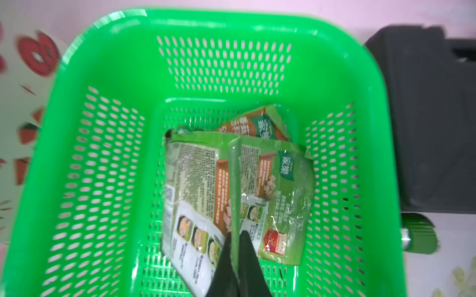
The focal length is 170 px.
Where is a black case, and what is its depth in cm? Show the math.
Pixel: (427, 64)
Edge pixels: (420, 26), (420, 211)
Apparent size = 211 - 26 = 185 px
True size ~ 18.0 cm
Depth = focal length * true size / apparent size = 170 * 18.0 / 185 = 16.5 cm
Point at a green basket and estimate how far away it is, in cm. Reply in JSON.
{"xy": [157, 69], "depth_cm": 18.6}
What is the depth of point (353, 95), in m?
0.139
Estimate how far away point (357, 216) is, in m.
0.133
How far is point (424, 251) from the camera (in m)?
0.173
